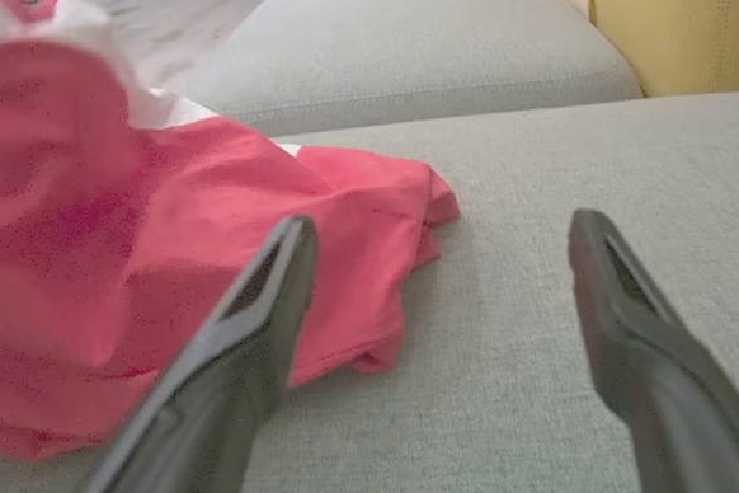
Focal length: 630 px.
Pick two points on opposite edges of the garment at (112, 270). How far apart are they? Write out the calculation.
Real size ≈ 15.8 cm
Edge pixels: (35, 457), (184, 100)
Size in the image = √((184 − 35)² + (457 − 100)²) = 387 px
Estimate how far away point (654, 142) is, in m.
0.414
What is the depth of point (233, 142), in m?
0.286
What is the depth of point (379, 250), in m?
0.247
